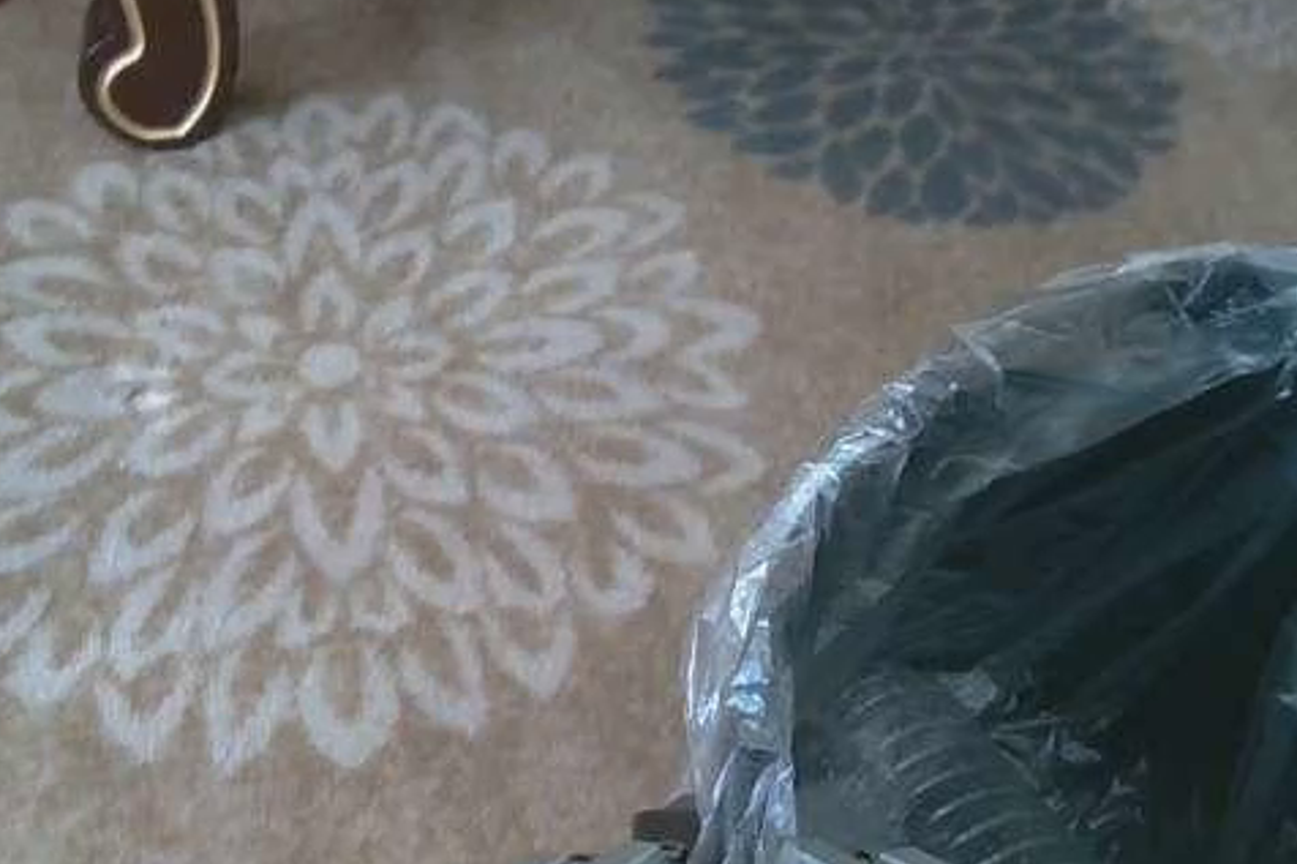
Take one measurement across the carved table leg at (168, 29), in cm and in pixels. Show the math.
Physical span ≈ 8.8 cm
Endpoints: (85, 29), (235, 29)
Span in pixels = 235 - 85 = 150 px
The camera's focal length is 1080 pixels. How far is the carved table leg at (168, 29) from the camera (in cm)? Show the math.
Distance = focal length × physical span / span in pixels = 1080 × 8.8 / 150 = 63.4 cm
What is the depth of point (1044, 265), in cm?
64.0
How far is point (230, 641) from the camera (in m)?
0.471
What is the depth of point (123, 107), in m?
0.613
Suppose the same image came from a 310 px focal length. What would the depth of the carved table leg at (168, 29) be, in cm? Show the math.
Distance = focal length × physical span / span in pixels = 310 × 8.8 / 150 = 18.2 cm
